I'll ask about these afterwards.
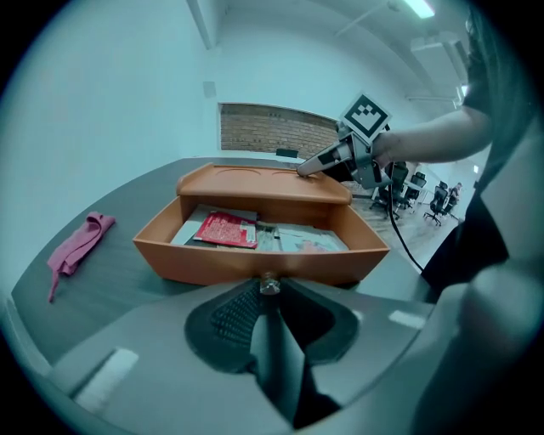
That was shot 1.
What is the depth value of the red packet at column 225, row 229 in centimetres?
approximately 14.4 cm

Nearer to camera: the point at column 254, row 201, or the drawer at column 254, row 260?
the drawer at column 254, row 260

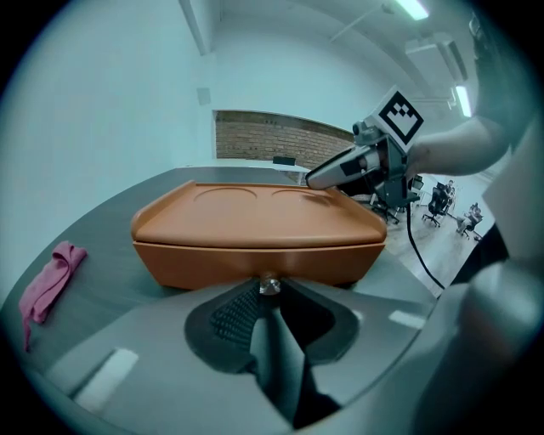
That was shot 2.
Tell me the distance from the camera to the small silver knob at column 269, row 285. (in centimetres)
approximately 10.2 cm

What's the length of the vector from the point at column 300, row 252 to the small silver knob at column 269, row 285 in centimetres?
approximately 3.8 cm

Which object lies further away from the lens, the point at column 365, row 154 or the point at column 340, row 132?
the point at column 340, row 132

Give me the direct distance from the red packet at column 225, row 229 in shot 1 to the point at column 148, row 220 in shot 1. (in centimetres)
approximately 19.1 cm

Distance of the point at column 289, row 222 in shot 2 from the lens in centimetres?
approximately 12.0 cm

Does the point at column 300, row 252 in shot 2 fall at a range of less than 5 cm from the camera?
no

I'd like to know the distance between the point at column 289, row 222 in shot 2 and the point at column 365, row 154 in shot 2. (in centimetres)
approximately 13.2 cm

